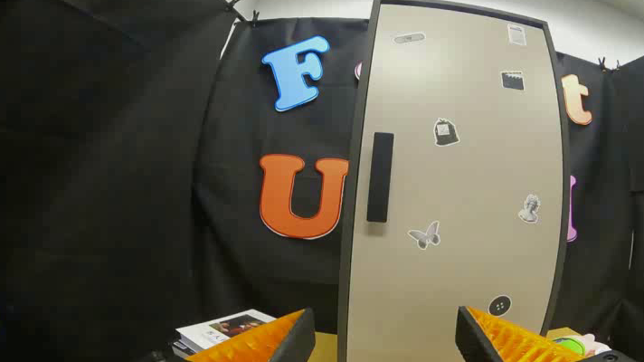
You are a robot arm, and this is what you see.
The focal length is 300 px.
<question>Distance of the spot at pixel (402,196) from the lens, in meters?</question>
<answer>It's roughly 0.421 meters from the lens.</answer>
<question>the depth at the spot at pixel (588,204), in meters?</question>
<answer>It's about 0.729 meters away.</answer>
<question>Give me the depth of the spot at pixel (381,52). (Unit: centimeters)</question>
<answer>46.0 centimeters from the camera.</answer>
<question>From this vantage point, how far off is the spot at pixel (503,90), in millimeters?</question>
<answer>Estimated at 402 millimeters.</answer>
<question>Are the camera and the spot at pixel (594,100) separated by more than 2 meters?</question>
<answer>No.</answer>
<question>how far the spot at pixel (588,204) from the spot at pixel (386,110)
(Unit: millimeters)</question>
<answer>943 millimeters</answer>
